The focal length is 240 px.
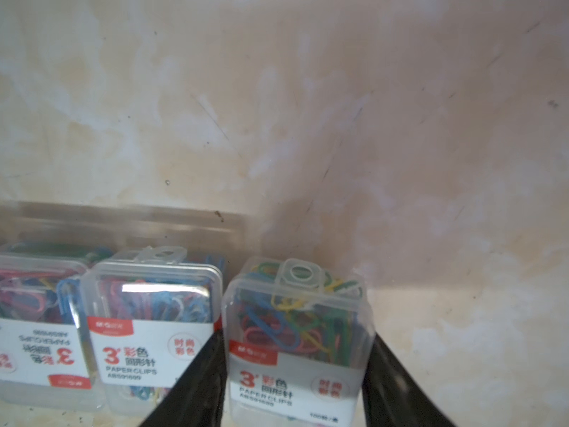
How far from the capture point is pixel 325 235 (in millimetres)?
107

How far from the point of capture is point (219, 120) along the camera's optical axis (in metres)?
0.095

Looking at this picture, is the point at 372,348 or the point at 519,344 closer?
the point at 372,348

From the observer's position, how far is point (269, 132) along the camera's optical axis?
3.76 inches

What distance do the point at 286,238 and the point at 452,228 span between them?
73mm

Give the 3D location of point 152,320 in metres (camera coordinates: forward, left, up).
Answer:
(0.096, 0.051, -0.039)

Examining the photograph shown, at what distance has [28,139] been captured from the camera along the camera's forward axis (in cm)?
10.3

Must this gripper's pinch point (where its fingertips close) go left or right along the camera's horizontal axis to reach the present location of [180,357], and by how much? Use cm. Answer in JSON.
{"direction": "left", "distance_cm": 4.6}

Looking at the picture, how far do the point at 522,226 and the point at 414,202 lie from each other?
0.160ft

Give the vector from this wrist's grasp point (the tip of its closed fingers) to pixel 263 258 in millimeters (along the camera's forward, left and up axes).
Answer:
(14, 13, 29)

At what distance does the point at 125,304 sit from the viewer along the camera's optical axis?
0.315ft

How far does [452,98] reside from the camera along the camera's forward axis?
0.286 feet

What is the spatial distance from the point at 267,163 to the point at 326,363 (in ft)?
0.237

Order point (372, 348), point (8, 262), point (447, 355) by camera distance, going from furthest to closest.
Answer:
point (447, 355) → point (8, 262) → point (372, 348)

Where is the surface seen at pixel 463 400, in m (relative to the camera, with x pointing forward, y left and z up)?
(0.132, -0.100, -0.097)

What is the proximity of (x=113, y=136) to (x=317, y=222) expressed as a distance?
0.091 m

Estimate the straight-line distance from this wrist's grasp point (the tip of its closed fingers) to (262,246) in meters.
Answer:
0.039

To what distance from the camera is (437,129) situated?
91 millimetres

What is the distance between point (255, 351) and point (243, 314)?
0.50 inches

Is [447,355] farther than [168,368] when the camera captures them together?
Yes

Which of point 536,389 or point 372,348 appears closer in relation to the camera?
point 372,348

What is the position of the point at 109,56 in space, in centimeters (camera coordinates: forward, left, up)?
(9.1, 6.6, 5.5)

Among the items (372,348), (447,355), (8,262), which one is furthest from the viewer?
(447,355)

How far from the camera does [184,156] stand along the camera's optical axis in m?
0.101

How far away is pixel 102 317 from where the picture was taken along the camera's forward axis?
0.097 metres

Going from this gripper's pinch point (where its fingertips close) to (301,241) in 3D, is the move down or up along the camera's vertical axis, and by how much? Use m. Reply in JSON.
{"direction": "up", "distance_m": 0.036}

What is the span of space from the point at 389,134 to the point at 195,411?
0.348 ft
